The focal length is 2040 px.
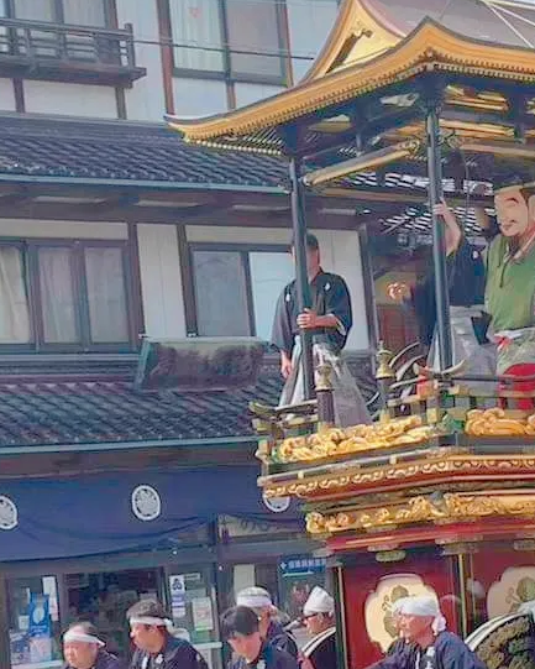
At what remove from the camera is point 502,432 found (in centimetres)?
1146

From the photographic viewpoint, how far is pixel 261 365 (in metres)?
24.6

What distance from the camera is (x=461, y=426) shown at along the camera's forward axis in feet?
37.1

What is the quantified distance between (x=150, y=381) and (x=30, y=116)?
11.2ft

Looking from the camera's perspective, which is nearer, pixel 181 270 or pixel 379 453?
pixel 379 453

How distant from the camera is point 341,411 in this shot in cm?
1273

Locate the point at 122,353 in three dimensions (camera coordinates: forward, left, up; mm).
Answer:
(23883, 1688, -217)

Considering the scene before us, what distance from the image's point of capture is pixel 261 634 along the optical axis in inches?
433

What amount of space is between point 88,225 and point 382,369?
12336 millimetres

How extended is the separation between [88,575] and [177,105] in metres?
6.22

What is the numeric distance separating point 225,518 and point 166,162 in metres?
4.19

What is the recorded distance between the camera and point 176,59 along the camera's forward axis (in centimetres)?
2552

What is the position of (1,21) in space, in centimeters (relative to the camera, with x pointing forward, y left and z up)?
(2365, 306, 361)

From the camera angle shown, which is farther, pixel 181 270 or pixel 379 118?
pixel 181 270

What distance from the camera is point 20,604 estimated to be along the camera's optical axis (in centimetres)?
2203

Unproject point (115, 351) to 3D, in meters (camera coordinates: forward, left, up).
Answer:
(23.87, 1.77, -0.20)

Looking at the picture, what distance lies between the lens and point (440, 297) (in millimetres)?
12163

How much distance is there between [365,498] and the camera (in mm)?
11993

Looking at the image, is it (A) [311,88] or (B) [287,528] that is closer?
(A) [311,88]

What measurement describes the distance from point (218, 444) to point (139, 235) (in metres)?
2.99

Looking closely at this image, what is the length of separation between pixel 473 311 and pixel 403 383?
5.00 ft
